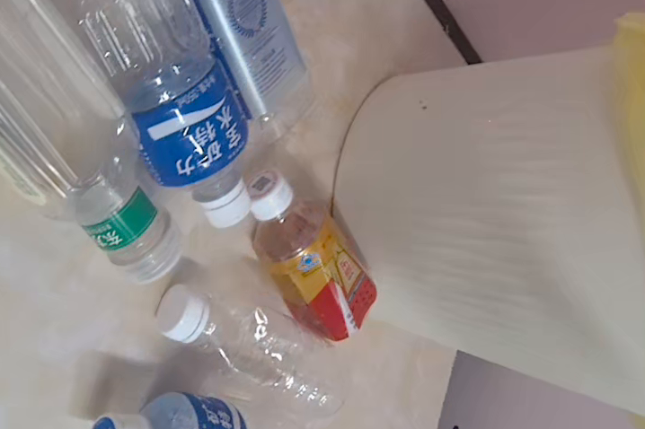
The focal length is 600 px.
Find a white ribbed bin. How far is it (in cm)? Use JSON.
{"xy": [481, 186], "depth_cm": 40.7}
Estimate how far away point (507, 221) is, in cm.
39.1
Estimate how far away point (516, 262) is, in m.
0.390
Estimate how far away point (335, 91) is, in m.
0.491
